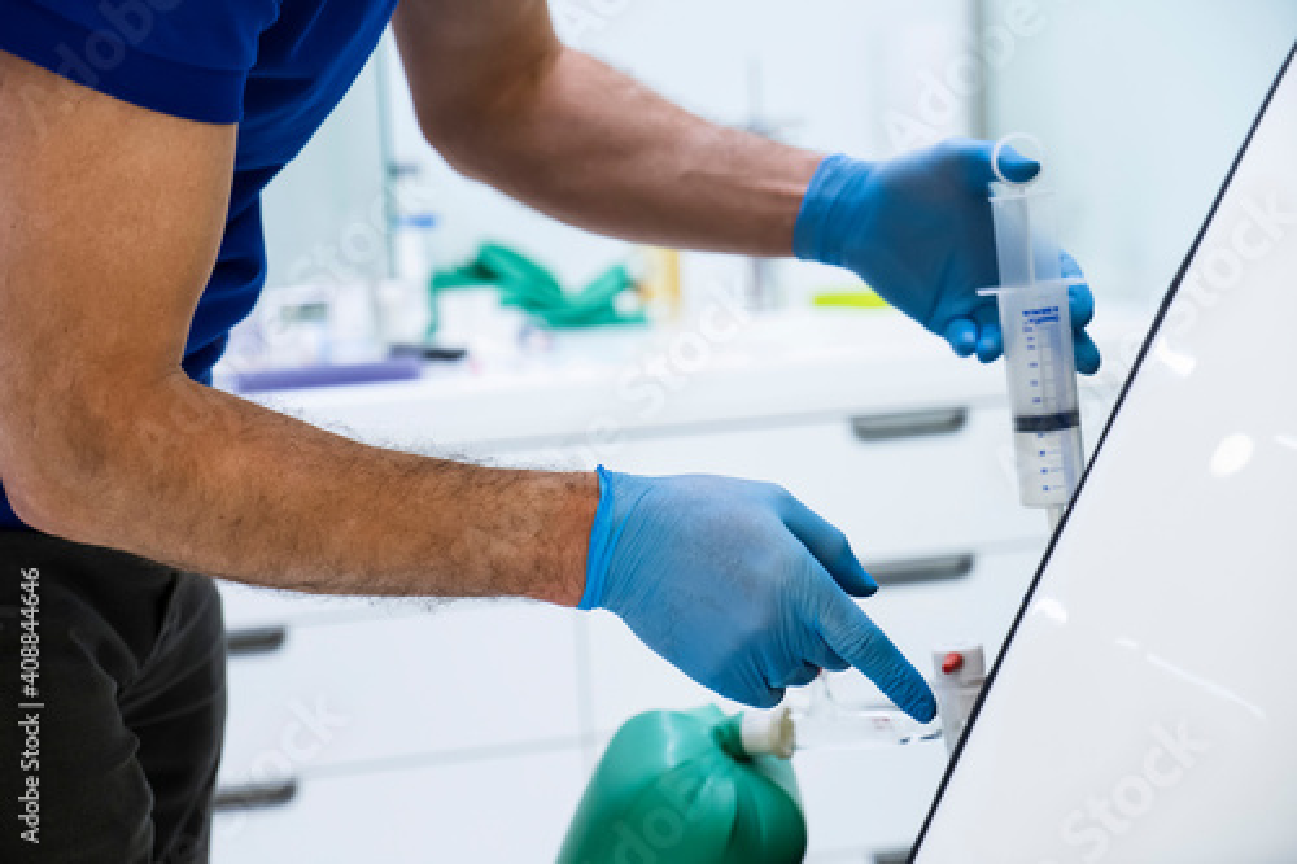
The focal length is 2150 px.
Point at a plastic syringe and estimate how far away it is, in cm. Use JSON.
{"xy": [1038, 343], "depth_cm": 117.5}
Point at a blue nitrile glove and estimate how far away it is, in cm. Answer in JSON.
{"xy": [737, 587], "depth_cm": 109.7}
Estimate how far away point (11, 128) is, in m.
1.00
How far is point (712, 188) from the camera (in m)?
1.47
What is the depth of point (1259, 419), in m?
0.92
